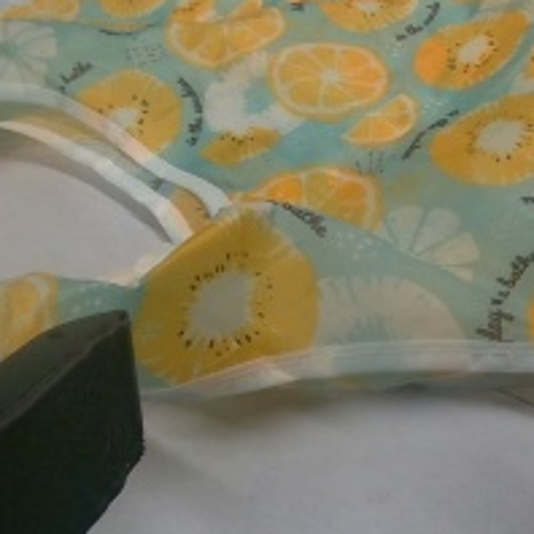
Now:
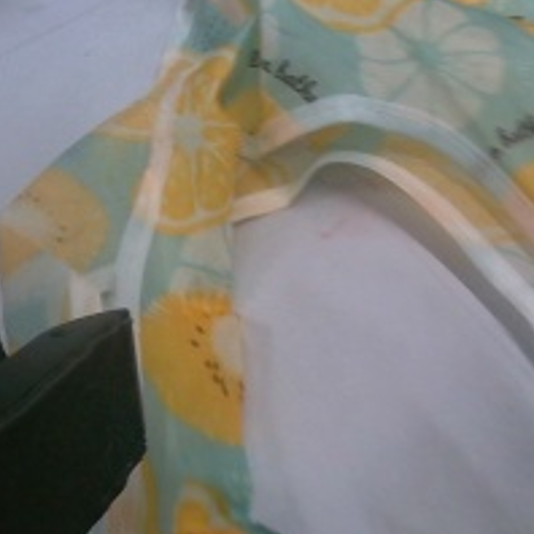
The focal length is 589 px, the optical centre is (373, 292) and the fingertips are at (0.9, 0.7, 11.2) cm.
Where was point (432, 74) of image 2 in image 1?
[16, 59]
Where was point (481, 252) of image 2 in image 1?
[69, 148]
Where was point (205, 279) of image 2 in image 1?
out of view
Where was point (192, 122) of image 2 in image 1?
out of view
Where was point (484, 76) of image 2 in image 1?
[45, 50]
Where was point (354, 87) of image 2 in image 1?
out of view
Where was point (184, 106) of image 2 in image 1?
out of view
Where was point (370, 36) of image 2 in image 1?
out of view
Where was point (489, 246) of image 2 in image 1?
[74, 144]
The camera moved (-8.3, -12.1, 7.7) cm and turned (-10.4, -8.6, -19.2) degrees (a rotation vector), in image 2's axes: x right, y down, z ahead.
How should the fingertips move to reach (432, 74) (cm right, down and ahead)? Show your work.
In image 1: (16, 59)
Lens distortion: small
Corrected for the turn = (16, 59) rotated by (10.4, 8.6, 19.2) degrees = (210, -151)
Parallax in y = -151 - 74 = -225 px
Pixels from centre = -151 - 292 = -443 px
Depth = (focal length × move down - pixels from centre × move ahead) / parallax = (589 × (-12.1) - (-443) × 7.7) / (-225) = (-7126.9 - (-3411.1)) / (-225) = -3715.8 / (-225) = 16.5 cm
Right of the camera = (x - centre x) × depth / focal length = (432 - 373) × 16.5 / 589 = 1.7 cm
Down from the camera = (y - centre y) × depth / focal length = (74 - 292) × 16.5 / 589 = -6.1 cm
Offset = (right, down, depth) - fingertips = (1.7, -6.1, 16.5) - (0.9, 0.7, 11.2) = (0.8, -6.8, 5.3) cm
If I closed now, would that point be between the fingertips? no
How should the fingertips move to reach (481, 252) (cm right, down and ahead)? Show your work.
In image 1: (69, 148)
Lens distortion: small
Corrected for the turn = (69, 148) rotated by (10.4, 8.6, 19.2) degrees = (236, -40)
Parallax in y = -40 - 252 = -292 px
Pixels from centre = -40 - 292 = -332 px
Depth = (focal length × move down - pixels from centre × move ahead) / parallax = (589 × (-12.1) - (-332) × 7.7) / (-292) = (-7126.9 - (-2556.4)) / (-292) = -4570.5 / (-292) = 15.7 cm
Right of the camera = (x - centre x) × depth / focal length = (481 - 373) × 15.7 / 589 = 2.9 cm
Down from the camera = (y - centre y) × depth / focal length = (252 - 292) × 15.7 / 589 = -1.1 cm
Offset = (right, down, depth) - fingertips = (2.9, -1.1, 15.7) - (0.9, 0.7, 11.2) = (2.0, -1.8, 4.5) cm
If I closed now, would that point be between the fingertips? no
